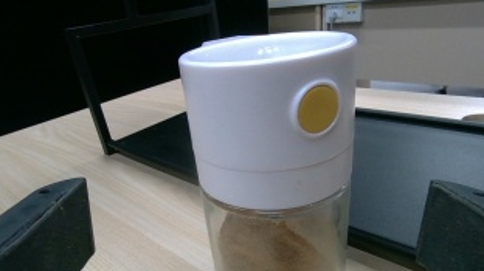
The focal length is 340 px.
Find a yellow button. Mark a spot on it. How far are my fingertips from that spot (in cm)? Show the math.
Where the fingertips would meet: pixel (247, 185), depth: about 11.2 cm
Yellow button: pixel (318, 104), depth: about 10.2 cm
Ahead = object depth - fingertip depth = 10.2 - 11.2 = -1.0 cm
Right of the fingertips: about 2.1 cm
Down from the fingertips: about -2.5 cm
Distance = sqrt(ahead^2 + right^2 + down^2) = sqrt((-1.0)^2 + 2.1^2 + (-2.5)^2) = 3.4 cm
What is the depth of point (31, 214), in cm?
7.1
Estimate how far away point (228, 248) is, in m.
0.14
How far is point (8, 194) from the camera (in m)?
0.34
